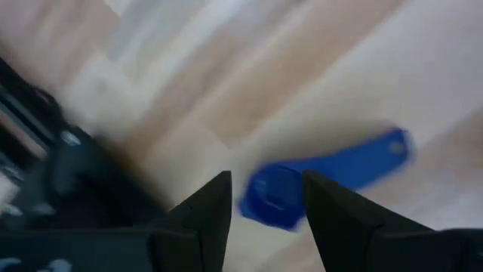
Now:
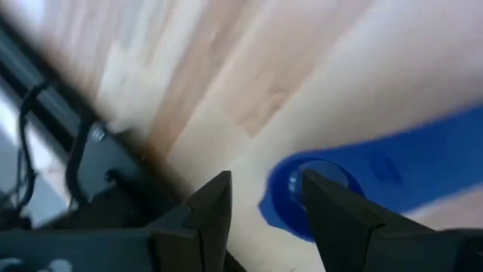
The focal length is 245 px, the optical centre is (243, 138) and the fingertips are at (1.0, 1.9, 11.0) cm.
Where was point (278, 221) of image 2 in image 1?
[250, 214]
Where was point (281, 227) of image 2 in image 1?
[254, 218]
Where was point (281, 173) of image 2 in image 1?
[254, 178]
